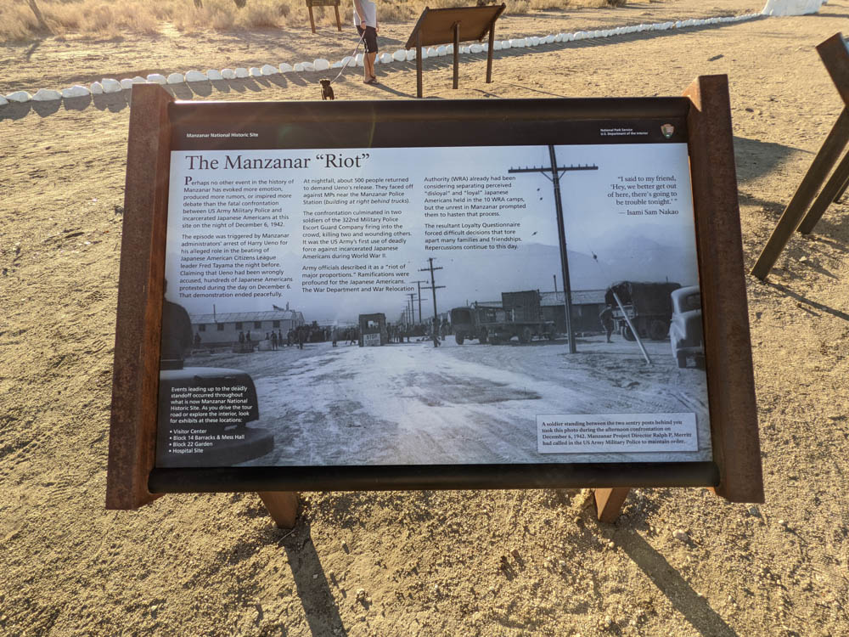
**Question:** Give me the depth of the black and white historical photograph at pixel (433, 307). A rough figure will do.
**Answer:** About 90 cm.

**Question:** Need depth of point (141, 179) from the camera. A rough figure will do.
**Answer:** It's about 88 cm away.

**Question:** Please determine whether point (332, 134) is closer to the camera than point (308, 543). Answer yes or no.
**Answer:** Yes.

**Question:** how far away is point (40, 521) from the camera in this shot
A rough figure will do.
**Answer:** The depth is 123 cm.

**Question:** How far off is point (308, 543) from the black and white historical photograph at pixel (433, 307)? A rough figure will do.
**Answer:** It comes to 63 cm.

